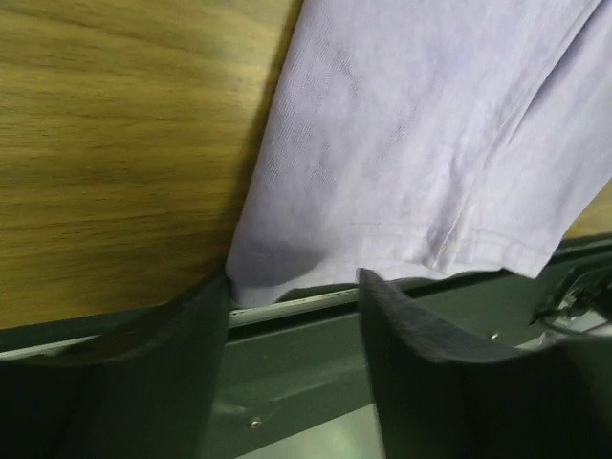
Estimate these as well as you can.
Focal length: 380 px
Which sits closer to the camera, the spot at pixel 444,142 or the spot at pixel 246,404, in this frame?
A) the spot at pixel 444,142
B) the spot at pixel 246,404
A) the spot at pixel 444,142
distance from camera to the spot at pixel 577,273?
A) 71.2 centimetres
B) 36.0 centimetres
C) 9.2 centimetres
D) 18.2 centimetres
B) 36.0 centimetres
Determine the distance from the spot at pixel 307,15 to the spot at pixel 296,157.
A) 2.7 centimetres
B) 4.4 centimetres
B) 4.4 centimetres
